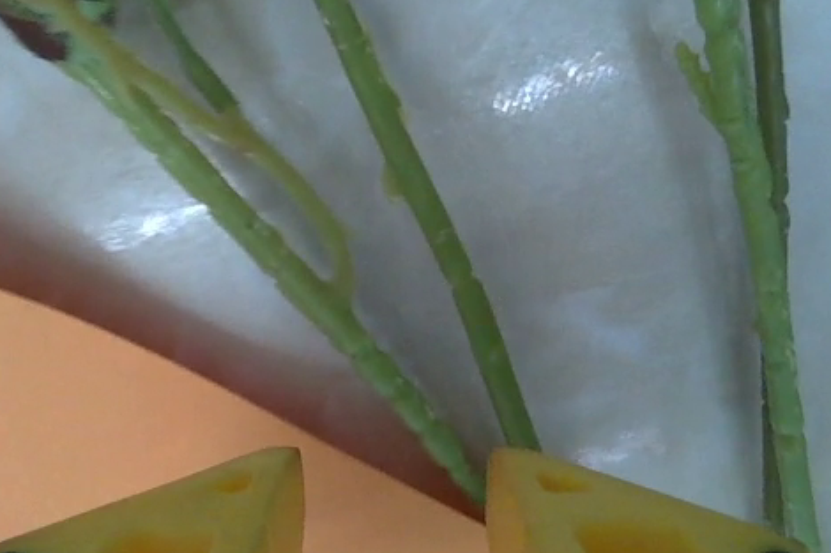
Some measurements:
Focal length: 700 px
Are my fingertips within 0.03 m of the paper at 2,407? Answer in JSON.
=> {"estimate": false}
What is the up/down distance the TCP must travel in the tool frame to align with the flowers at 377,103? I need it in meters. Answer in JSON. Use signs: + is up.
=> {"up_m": 0.041}
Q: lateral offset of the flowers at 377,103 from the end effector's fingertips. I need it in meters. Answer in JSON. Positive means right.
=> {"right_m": -0.003}
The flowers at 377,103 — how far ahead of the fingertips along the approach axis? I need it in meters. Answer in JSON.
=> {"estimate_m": 0.039}
